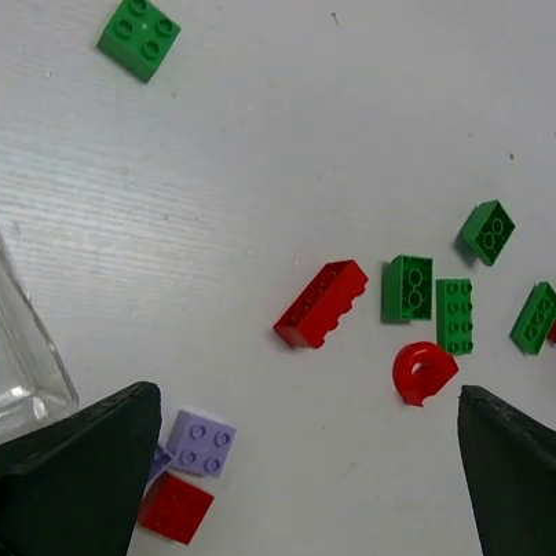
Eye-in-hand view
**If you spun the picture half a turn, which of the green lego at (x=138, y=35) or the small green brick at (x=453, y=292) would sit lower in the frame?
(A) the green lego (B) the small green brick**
(A)

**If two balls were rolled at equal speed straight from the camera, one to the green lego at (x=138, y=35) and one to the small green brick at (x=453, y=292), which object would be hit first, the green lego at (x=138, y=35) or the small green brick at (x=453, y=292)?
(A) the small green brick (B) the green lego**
(B)

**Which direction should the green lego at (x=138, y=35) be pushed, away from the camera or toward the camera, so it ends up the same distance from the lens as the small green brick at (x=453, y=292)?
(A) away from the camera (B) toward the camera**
(A)

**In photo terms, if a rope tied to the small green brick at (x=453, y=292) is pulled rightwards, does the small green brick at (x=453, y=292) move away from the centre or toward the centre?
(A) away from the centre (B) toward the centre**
(A)

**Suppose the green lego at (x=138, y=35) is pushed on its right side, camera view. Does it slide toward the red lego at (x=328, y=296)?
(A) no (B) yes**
(A)

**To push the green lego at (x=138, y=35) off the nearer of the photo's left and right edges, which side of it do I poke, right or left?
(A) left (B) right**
(B)

